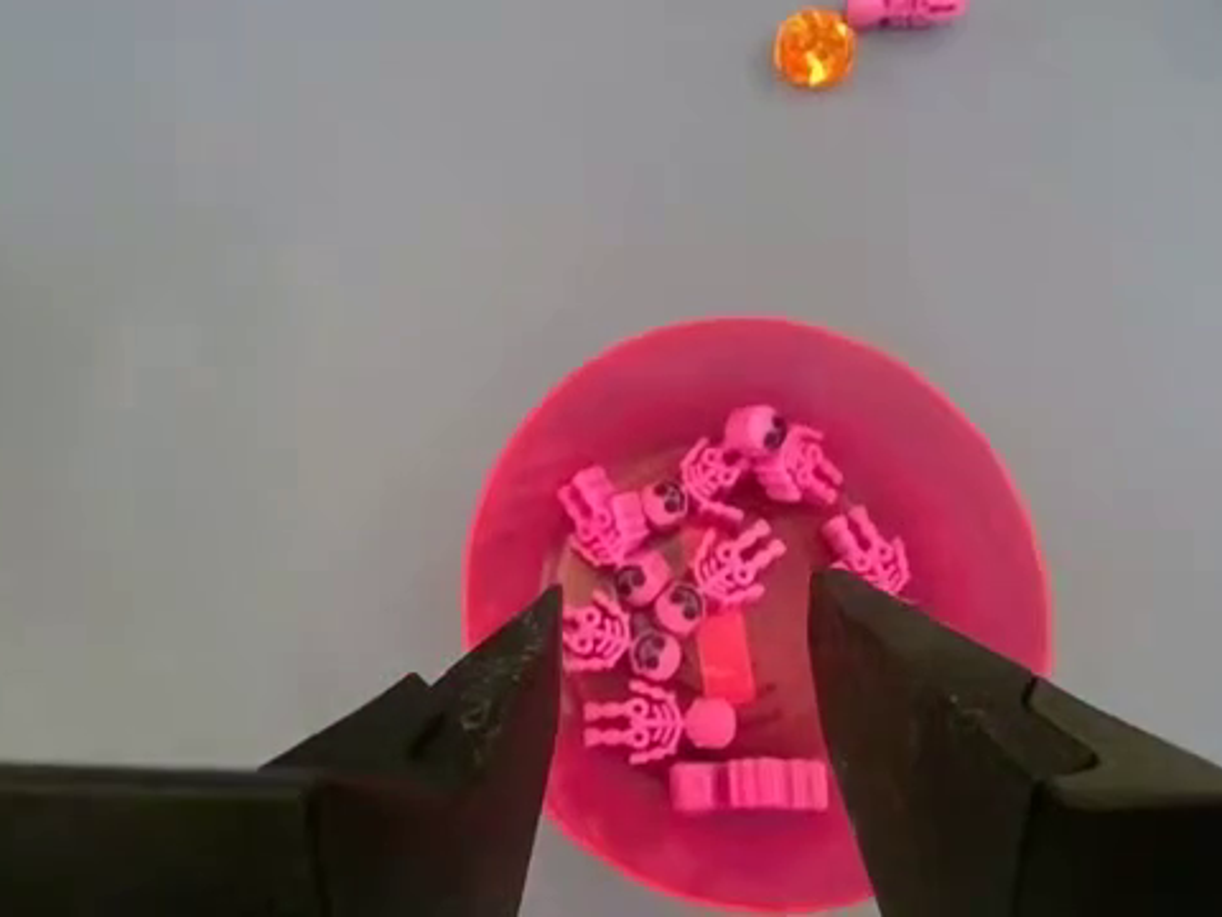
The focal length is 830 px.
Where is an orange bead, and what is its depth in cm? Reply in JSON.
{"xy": [818, 75], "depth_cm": 24.9}
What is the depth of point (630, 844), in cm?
16.0
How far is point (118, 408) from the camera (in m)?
0.22
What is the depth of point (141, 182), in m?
0.24
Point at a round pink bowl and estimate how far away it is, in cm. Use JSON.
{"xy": [647, 398], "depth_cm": 19.6}
